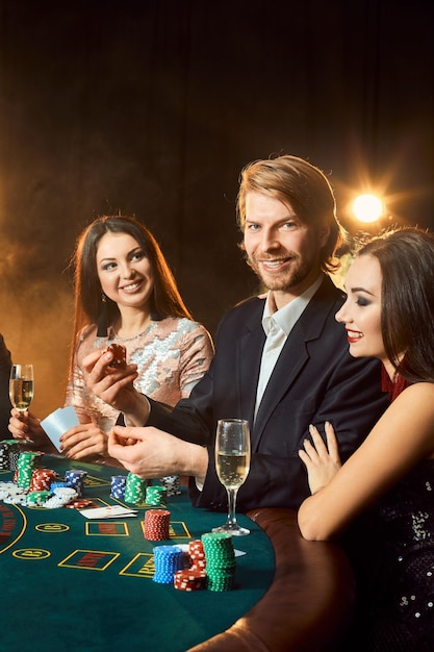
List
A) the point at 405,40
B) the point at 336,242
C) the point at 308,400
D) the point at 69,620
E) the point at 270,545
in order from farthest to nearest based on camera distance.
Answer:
the point at 405,40 > the point at 336,242 > the point at 308,400 > the point at 270,545 > the point at 69,620

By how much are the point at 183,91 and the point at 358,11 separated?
1.55 metres

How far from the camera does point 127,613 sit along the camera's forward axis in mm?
1230

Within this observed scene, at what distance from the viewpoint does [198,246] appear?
6.47 metres

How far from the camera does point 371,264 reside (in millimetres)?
1979

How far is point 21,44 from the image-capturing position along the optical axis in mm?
6172

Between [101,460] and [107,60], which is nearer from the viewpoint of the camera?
[101,460]

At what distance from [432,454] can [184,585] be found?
2.49 feet

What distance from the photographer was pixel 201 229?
21.2 feet

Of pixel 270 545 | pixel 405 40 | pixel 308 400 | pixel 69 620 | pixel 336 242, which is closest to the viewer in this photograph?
pixel 69 620

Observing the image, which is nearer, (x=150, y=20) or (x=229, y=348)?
(x=229, y=348)

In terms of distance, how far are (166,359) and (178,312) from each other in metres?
0.26

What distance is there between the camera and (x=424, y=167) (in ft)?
19.9

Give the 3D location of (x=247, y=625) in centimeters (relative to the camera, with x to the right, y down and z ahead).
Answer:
(5, 46, 117)

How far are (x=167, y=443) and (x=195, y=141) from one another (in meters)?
4.83

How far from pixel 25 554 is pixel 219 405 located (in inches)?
45.7

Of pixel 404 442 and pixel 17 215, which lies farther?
pixel 17 215

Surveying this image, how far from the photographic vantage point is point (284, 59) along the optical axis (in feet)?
20.9

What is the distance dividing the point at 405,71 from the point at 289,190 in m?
4.10

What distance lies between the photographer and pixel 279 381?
7.71 feet

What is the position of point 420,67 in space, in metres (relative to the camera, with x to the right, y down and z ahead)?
(1.64, -2.09, 6.12)

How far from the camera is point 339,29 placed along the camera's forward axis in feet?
20.5

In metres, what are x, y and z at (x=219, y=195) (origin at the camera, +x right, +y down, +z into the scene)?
(0.02, -1.11, 6.45)
